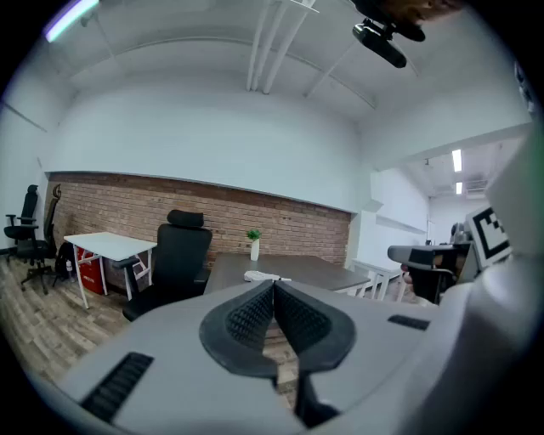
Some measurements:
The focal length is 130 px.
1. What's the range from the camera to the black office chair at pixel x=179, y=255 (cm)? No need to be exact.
approximately 95 cm
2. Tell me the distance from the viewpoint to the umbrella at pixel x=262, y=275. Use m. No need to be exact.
approximately 0.72 m
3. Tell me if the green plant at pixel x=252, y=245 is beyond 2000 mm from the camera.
no
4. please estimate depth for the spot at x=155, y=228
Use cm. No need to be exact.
approximately 106 cm
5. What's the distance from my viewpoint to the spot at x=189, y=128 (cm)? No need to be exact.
approximately 106 cm
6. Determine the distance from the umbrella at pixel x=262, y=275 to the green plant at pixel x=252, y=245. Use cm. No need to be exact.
approximately 46 cm
